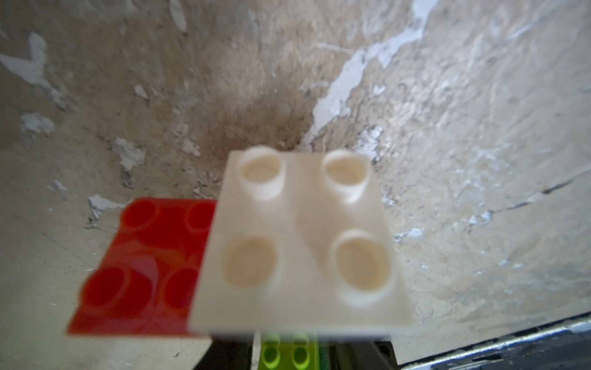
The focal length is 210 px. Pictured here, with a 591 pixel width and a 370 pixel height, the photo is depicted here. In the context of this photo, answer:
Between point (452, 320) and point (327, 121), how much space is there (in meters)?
0.14

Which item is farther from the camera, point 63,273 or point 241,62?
point 63,273

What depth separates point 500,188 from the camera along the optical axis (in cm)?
7.7

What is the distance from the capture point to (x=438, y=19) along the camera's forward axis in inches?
2.15

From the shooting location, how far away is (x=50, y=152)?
8.7cm

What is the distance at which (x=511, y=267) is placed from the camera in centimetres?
9.8

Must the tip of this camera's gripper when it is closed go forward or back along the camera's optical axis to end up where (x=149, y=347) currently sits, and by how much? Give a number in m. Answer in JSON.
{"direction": "forward", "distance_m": 0.091}

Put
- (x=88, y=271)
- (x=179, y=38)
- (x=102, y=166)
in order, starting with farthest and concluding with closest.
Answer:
1. (x=88, y=271)
2. (x=102, y=166)
3. (x=179, y=38)

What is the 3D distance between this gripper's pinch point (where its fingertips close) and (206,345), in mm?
131

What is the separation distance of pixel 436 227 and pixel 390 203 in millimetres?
24

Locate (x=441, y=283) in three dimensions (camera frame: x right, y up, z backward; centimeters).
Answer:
(7.7, -5.0, -10.8)

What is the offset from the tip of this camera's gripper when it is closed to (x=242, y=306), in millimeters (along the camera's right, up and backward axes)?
(-11, 27, 53)

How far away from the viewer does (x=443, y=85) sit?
0.06 metres

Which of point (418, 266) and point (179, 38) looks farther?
point (418, 266)

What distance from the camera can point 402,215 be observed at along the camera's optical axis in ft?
0.29

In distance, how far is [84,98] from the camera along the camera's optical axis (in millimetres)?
74

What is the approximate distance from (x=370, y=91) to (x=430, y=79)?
0.02 metres

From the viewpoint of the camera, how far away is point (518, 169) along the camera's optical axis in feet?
0.24

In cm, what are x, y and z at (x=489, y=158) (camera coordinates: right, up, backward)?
(6.9, 0.7, -7.2)

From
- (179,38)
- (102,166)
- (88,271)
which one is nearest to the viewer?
(179,38)

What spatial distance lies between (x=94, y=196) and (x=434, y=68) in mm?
145

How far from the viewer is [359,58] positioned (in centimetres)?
6.0

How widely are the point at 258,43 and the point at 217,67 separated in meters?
0.01

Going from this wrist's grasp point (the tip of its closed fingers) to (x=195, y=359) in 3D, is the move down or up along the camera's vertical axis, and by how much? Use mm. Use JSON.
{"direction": "down", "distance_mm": 102}

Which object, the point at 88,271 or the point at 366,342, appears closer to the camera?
the point at 366,342

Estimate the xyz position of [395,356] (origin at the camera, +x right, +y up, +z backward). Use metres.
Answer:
(0.076, -0.121, -0.153)

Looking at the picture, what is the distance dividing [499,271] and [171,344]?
23.7 centimetres
